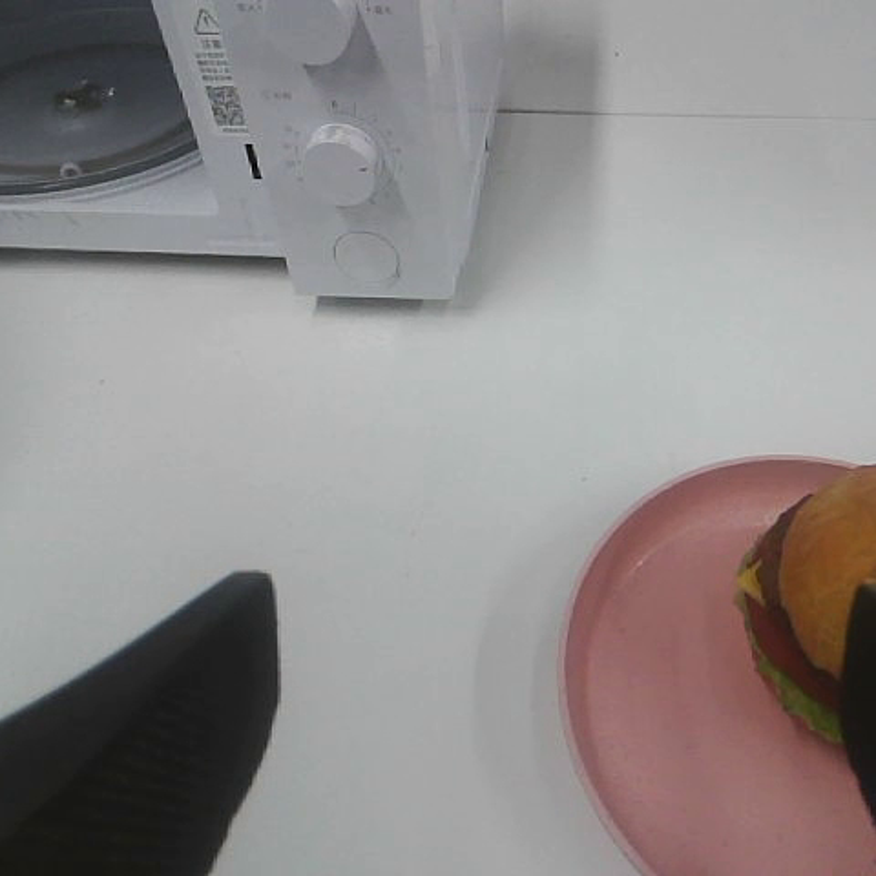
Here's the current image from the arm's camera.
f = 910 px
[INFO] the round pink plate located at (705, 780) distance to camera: 0.332 m
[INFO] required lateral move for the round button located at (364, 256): left
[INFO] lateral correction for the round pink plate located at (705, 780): right by 0.052 m
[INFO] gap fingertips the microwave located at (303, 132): 0.384 m
